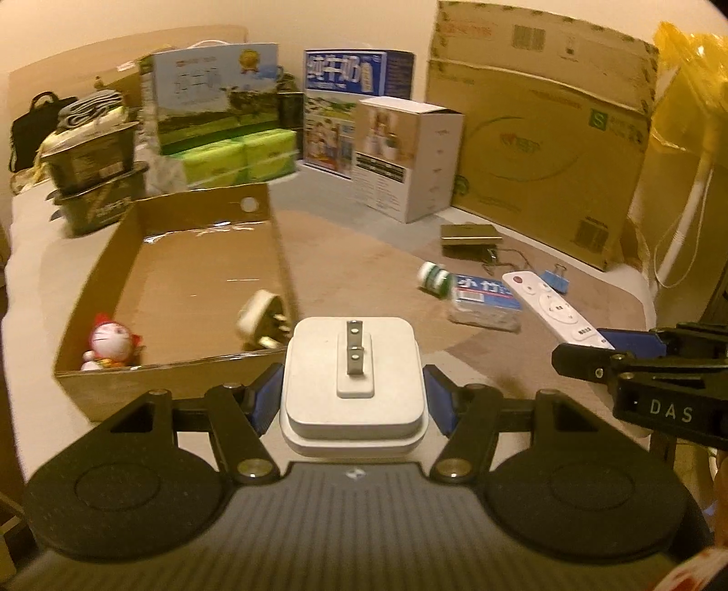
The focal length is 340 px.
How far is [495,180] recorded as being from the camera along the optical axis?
1.760 ft

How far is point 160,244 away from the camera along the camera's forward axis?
1.469 feet

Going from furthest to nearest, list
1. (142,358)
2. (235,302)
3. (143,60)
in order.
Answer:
(143,60) → (235,302) → (142,358)

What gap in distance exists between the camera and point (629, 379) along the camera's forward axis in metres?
0.110

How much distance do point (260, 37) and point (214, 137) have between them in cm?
144.6

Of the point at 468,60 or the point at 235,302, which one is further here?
the point at 468,60

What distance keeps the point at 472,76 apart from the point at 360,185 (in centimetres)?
28.2

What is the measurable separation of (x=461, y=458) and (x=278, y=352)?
184mm

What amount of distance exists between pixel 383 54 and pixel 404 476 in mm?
634

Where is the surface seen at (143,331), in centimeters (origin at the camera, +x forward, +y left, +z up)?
(31.2, 22.6, -4.6)

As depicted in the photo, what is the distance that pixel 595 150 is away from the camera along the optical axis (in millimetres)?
392

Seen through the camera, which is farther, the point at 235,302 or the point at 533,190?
the point at 533,190

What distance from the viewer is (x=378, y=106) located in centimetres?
47.7

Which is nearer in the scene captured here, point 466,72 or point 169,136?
point 466,72

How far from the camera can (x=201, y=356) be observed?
29.7cm

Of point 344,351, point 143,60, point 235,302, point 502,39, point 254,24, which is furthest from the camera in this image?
point 254,24

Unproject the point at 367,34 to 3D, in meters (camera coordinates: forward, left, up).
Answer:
(1.127, -0.052, 1.057)

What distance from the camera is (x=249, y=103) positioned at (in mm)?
602

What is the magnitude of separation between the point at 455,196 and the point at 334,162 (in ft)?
0.884

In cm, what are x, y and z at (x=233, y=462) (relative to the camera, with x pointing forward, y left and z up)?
(6.1, 2.5, -3.6)

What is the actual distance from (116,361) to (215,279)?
17.1 cm

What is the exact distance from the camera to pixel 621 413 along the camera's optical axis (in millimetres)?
113

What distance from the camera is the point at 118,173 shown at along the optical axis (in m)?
0.490
